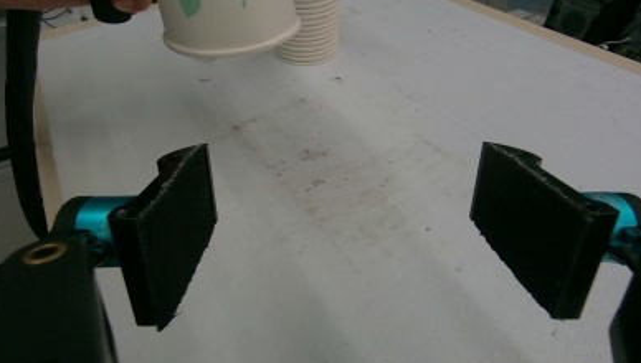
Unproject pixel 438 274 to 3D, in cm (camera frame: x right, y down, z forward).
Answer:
(6.9, 5.5, 21.0)

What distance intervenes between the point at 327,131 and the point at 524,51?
25.4 cm

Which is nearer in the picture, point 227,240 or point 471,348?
point 471,348

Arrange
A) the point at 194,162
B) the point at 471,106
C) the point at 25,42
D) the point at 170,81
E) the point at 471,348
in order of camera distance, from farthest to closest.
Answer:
the point at 170,81 → the point at 471,106 → the point at 25,42 → the point at 471,348 → the point at 194,162

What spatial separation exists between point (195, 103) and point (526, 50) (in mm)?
355

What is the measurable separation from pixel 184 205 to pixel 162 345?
0.440 feet

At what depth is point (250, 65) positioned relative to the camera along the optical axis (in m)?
0.39

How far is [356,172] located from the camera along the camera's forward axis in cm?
27.0

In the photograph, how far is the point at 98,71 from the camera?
0.39 meters

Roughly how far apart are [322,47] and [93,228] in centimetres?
34.0

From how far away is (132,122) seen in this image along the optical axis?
320 mm

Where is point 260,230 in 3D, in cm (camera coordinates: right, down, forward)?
(-3.9, 3.2, 23.5)

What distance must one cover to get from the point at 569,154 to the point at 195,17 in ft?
0.92

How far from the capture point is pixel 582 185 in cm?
25.6

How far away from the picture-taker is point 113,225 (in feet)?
0.23

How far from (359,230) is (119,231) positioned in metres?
0.18

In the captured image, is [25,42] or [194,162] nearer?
[194,162]

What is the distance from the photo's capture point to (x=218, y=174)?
0.893ft

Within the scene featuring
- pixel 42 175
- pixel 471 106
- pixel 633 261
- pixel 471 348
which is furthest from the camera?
pixel 471 106

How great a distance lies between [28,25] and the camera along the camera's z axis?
0.24m

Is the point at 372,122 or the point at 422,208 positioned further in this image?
the point at 372,122

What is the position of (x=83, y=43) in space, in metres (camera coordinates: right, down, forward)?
(-0.289, -0.168, 0.431)

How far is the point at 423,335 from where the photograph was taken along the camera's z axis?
0.19 metres
